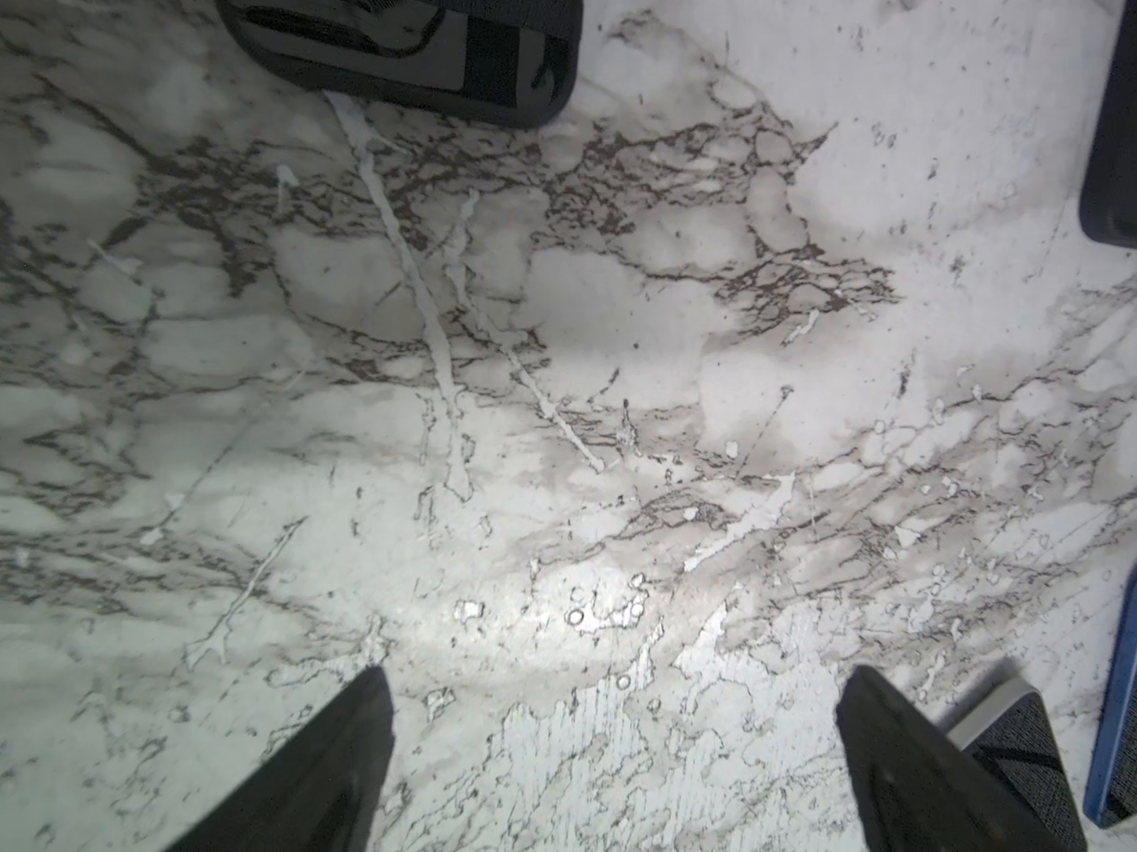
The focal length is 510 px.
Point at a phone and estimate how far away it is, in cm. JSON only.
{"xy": [441, 23], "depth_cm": 11.7}
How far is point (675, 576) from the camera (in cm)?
17.0
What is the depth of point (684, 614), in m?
0.174
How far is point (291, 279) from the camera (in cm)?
12.2
